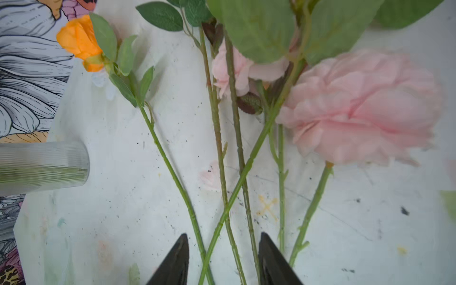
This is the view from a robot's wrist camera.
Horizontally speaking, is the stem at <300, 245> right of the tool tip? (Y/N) Y
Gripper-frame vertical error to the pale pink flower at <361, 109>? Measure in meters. 0.070 m up
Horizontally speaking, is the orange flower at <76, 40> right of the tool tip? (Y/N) N
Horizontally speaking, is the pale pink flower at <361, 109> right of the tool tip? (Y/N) Y
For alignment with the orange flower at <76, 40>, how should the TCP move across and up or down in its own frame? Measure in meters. 0.210 m left, 0.116 m up
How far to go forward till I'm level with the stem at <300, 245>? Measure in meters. 0.030 m
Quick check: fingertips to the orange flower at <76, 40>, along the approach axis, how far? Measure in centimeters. 20.1 cm
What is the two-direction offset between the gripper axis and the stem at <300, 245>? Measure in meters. 0.068 m right, 0.049 m down
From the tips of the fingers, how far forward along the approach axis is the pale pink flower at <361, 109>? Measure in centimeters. 1.4 cm
